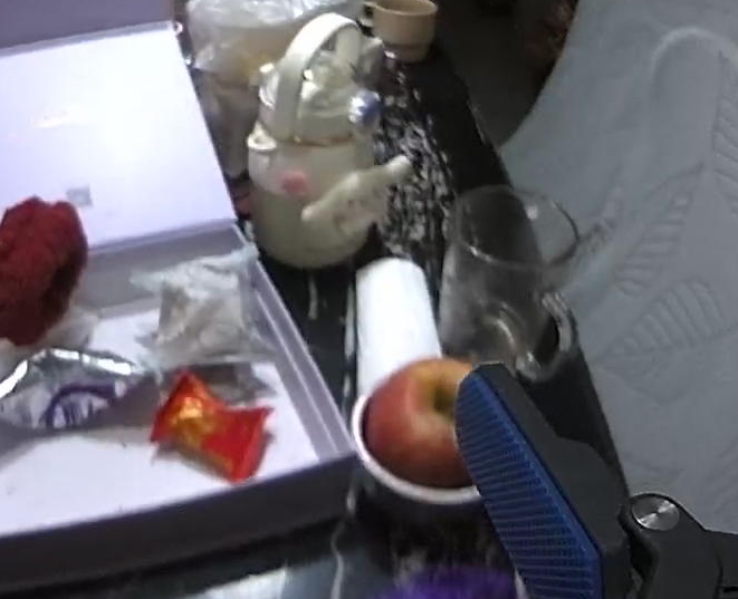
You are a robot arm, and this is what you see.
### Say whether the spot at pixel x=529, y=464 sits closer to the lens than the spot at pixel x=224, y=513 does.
Yes

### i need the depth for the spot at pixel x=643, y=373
Around 54.6 cm

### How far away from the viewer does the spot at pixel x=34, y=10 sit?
Around 49.9 cm

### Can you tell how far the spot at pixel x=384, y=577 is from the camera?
Around 36.4 cm

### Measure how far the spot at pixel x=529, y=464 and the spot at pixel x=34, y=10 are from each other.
Around 57.2 cm

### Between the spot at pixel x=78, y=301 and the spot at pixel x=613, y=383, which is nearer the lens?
The spot at pixel x=78, y=301

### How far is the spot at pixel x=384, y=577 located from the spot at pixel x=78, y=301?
Around 29.2 cm

